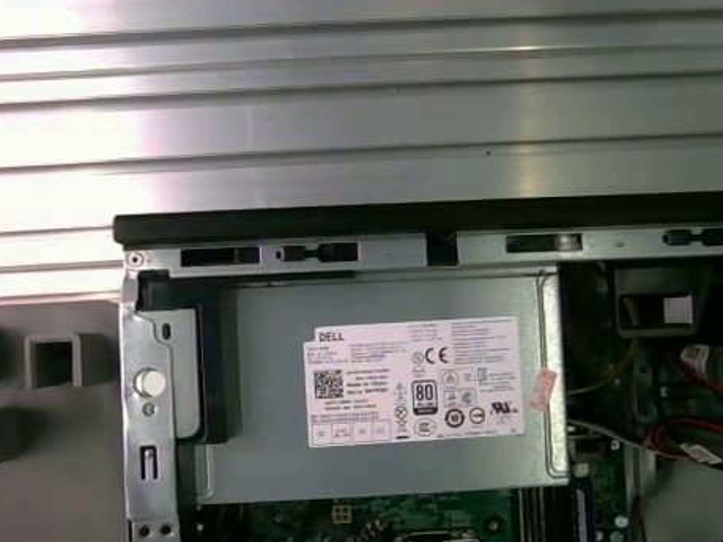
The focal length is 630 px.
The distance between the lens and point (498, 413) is 22.4 centimeters.
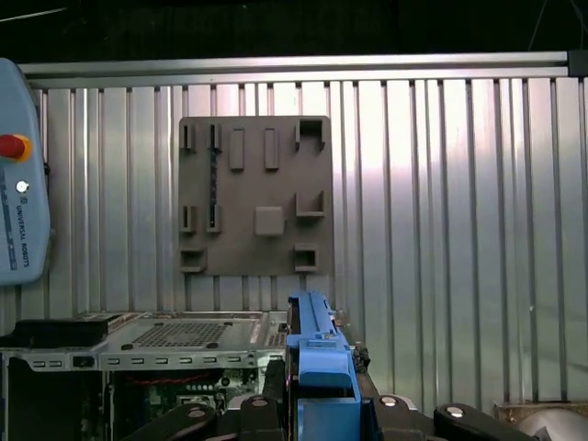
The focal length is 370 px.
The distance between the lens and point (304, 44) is 129.8 centimeters.
